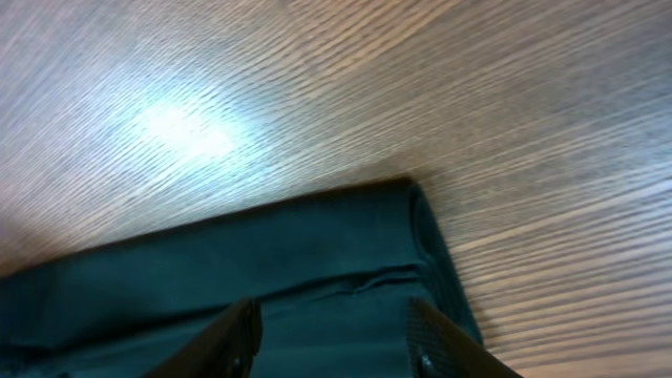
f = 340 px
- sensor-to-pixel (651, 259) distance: 180 mm
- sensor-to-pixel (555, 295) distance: 202 mm
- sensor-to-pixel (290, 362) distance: 276 mm
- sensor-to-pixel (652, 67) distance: 147 mm
